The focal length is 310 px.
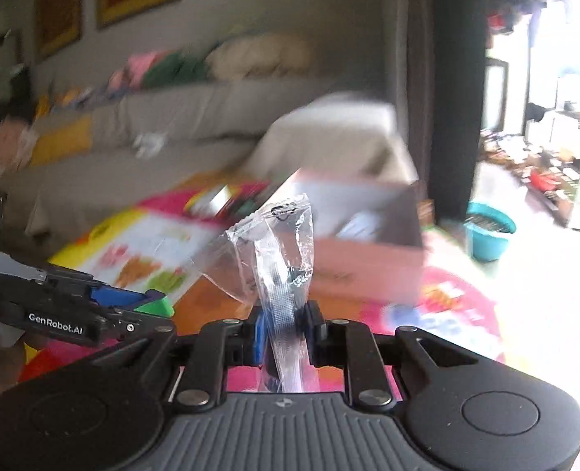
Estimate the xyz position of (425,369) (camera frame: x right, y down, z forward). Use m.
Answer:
(0.033, 0.033, 0.065)

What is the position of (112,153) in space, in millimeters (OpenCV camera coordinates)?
(-861, -397, 1281)

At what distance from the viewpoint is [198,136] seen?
1313 millimetres

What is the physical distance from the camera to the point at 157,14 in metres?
1.265

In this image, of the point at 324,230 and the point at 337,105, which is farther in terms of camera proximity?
the point at 337,105

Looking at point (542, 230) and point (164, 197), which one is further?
point (542, 230)

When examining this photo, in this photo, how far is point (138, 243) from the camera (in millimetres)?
433

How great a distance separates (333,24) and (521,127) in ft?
10.235

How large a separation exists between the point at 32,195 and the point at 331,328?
144.6 centimetres

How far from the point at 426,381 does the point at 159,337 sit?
7.2 centimetres

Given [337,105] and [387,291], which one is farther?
[337,105]

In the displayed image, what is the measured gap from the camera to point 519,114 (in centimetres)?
273.7

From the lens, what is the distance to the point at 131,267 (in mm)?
380

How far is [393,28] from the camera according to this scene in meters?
0.711

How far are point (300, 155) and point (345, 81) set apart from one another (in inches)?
26.56

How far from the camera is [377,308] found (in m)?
0.311

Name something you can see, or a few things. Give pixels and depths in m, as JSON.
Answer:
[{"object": "teal basin", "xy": [487, 236], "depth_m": 1.162}, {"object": "grey sofa", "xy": [197, 129], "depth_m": 1.301}]

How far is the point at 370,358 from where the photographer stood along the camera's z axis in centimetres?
7.3
